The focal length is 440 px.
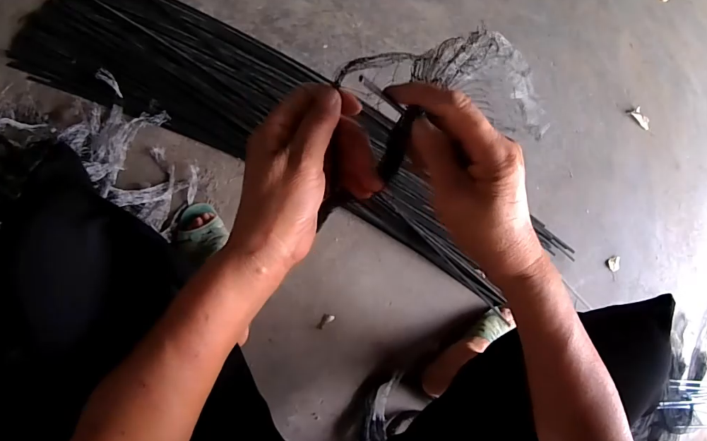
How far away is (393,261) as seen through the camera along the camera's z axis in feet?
2.505

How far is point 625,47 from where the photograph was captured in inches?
39.54

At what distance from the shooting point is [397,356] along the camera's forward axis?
2.381 feet

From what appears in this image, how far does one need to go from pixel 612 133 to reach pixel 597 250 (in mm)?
302

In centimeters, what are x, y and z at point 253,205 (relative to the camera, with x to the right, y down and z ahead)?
(-6.0, -1.0, 25.8)

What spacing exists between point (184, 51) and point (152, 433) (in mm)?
666

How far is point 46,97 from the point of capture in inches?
25.17

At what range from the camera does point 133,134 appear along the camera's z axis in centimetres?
66.5

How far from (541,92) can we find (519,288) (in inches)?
29.72

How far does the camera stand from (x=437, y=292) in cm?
77.8

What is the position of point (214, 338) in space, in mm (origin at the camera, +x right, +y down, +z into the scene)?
(-88, 73, 258)

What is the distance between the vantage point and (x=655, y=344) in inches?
13.40

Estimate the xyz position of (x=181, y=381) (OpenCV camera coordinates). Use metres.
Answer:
(-0.111, 0.102, 0.250)

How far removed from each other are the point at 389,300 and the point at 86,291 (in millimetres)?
563

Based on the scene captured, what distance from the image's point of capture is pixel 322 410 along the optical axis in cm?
69.2

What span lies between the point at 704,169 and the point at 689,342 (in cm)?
54.9

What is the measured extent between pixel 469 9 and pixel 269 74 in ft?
1.573

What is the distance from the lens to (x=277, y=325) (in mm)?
689
